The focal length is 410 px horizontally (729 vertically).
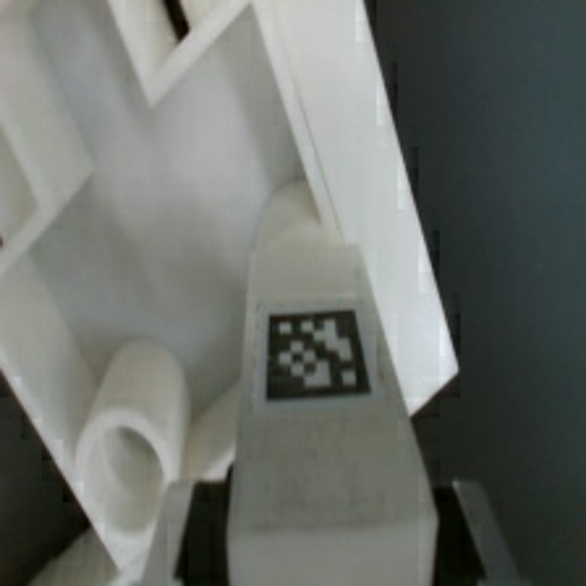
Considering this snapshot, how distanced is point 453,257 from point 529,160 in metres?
0.032

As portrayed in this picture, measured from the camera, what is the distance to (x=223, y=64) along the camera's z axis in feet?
0.444

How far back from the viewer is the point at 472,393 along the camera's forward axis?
0.172m

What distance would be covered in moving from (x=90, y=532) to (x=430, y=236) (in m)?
0.156

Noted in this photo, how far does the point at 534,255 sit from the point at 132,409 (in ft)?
0.491

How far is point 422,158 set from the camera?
14.7 cm

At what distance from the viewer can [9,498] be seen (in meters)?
0.175

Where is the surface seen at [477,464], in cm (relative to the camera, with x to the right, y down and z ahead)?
(7.8, 4.3, 18.0)

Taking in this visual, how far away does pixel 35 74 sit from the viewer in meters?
0.125

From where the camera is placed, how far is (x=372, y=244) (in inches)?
4.88

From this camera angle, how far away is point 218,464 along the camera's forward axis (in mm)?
145

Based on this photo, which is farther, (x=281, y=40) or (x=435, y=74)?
(x=435, y=74)

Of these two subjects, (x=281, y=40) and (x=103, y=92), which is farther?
(x=103, y=92)

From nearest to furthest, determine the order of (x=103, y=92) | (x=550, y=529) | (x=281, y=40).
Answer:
(x=281, y=40)
(x=103, y=92)
(x=550, y=529)

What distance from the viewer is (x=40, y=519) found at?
0.584ft

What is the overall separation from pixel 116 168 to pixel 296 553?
4.38 inches

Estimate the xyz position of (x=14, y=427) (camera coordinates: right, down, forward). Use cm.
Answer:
(-11.4, 3.2, 16.7)
